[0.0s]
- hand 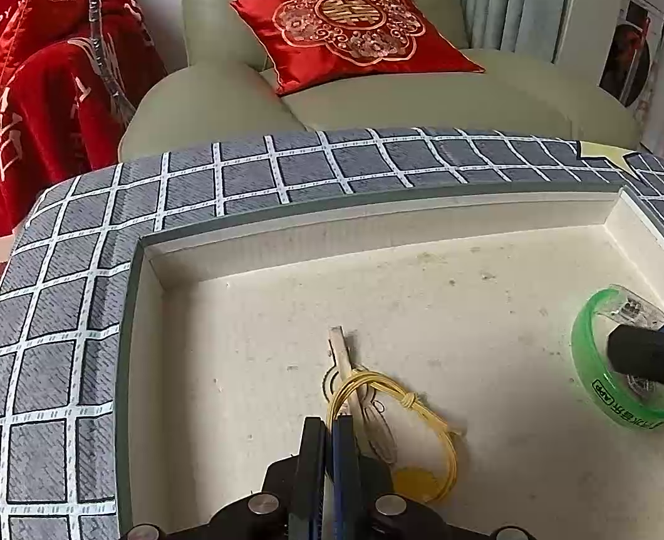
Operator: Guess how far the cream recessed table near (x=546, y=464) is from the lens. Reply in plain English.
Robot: It's 4.6 inches away.
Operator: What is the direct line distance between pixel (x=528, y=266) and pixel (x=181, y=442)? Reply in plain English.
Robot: Somewhere around 7.4 inches.
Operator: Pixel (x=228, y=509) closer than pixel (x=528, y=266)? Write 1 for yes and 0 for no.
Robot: 1
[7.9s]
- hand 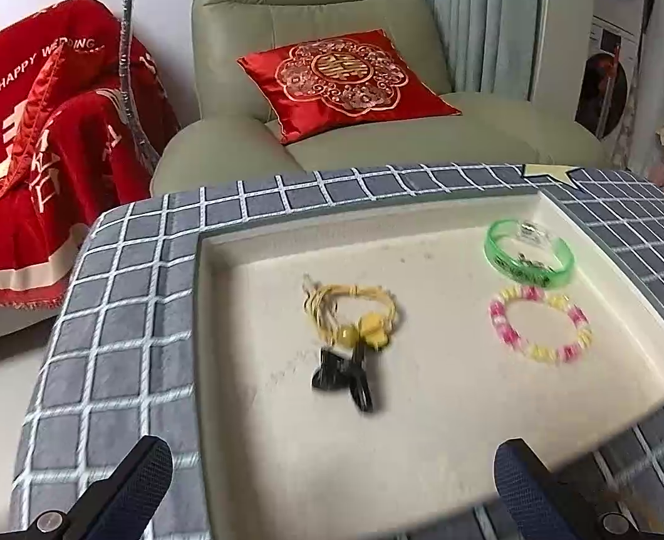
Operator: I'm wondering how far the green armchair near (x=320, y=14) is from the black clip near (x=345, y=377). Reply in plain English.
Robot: Somewhere around 45.2 inches.
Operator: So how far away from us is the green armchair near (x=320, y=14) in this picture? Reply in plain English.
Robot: I'd estimate 38.7 inches.
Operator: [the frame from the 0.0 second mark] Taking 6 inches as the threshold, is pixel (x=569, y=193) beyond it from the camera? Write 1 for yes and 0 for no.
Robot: 1
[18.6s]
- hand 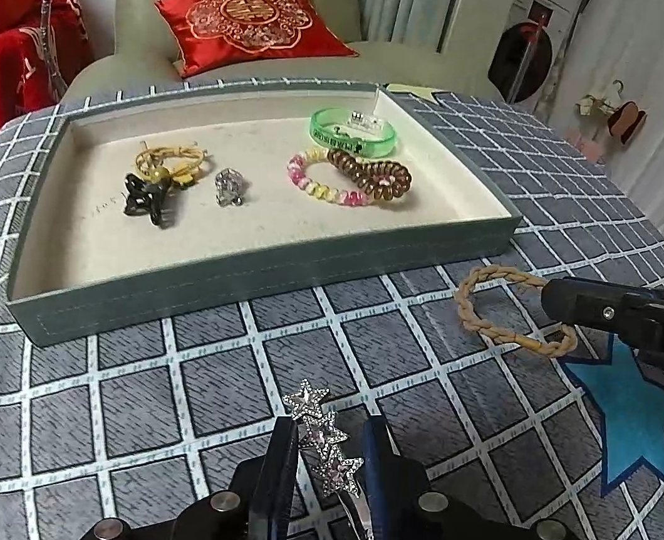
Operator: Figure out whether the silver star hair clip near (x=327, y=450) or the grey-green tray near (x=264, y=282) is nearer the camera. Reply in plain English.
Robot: The silver star hair clip is the nearer one.
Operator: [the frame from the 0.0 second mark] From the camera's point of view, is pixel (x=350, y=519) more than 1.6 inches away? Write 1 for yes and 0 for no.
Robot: 1
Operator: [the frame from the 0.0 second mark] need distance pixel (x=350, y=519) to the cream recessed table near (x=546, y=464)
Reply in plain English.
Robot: About 3.7 inches apart.
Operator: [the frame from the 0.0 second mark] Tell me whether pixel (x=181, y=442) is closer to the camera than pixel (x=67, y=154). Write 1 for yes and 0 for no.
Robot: 1
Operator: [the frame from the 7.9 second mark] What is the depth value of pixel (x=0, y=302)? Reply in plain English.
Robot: Estimated at 26.8 inches.
